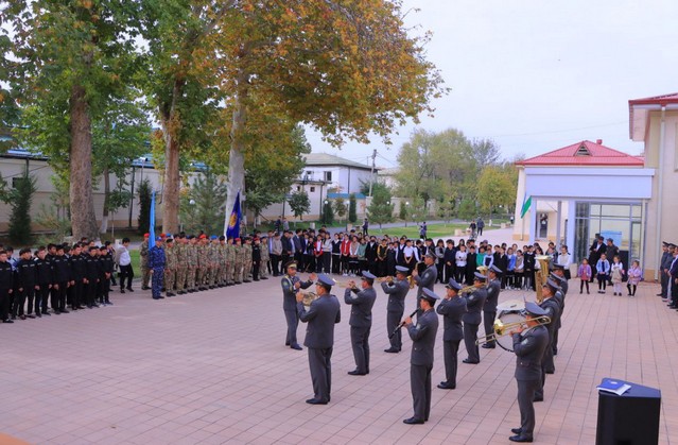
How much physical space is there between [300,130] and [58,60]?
103 ft

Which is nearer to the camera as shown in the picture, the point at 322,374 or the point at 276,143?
the point at 322,374

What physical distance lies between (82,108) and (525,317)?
1440 centimetres

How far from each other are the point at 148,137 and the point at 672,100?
92.0 feet

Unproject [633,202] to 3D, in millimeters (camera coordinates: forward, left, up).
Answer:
(24297, -11543, 789)

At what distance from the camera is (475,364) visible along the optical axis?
1102 centimetres

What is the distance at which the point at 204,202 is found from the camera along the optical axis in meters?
30.5

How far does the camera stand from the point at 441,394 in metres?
9.15

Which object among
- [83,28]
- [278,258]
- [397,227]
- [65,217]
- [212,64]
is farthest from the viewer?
[397,227]

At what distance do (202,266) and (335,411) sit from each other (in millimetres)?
10771

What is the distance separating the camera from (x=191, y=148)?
69.5ft

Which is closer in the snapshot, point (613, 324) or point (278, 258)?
point (613, 324)

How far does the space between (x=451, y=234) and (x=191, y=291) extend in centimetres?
3614

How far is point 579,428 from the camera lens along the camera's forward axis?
779 cm

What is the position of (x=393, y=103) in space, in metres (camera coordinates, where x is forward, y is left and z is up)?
(21.66, -1.89, 4.14)

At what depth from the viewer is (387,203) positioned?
48969mm

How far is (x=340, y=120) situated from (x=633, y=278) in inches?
453

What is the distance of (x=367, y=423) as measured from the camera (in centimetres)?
777

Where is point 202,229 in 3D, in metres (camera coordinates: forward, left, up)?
(30.33, 6.69, -0.36)

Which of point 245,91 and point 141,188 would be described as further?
point 141,188

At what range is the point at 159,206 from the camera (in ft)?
139

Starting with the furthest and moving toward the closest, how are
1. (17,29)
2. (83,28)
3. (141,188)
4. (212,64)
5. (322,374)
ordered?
(141,188), (212,64), (83,28), (17,29), (322,374)

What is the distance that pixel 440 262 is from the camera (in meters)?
22.2
